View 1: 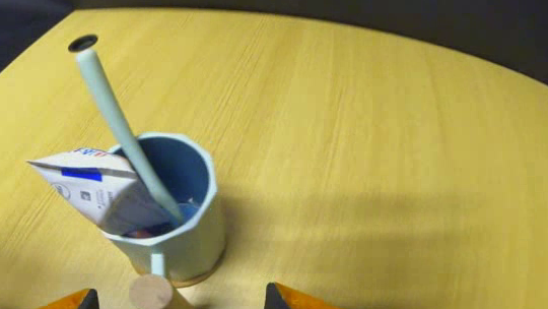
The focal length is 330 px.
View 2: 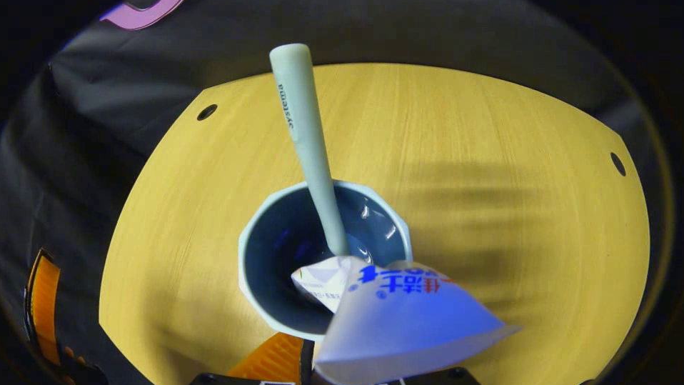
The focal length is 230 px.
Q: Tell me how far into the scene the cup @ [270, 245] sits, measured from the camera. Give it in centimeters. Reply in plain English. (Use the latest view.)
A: Looks like 10.6 centimeters.
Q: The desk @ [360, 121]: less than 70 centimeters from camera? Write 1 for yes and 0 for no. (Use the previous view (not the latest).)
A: 1
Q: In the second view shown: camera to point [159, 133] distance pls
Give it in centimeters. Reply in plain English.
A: 48.8 centimeters or so.
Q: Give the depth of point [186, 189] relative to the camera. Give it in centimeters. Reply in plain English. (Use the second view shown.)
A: Looks like 28.6 centimeters.
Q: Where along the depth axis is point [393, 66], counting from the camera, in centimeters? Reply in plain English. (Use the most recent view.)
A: The depth is 34.2 centimeters.
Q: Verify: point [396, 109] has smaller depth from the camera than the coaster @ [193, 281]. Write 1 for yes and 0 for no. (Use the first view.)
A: 0
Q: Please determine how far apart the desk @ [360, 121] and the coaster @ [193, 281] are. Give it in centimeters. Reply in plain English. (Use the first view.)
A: I get 23.4 centimeters.
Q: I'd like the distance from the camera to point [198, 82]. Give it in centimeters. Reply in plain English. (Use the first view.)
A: Maybe 36.4 centimeters.
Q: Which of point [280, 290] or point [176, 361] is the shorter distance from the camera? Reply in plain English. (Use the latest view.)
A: Point [280, 290] is closest.
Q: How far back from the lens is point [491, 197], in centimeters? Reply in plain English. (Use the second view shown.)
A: 19.1 centimeters, roughly.
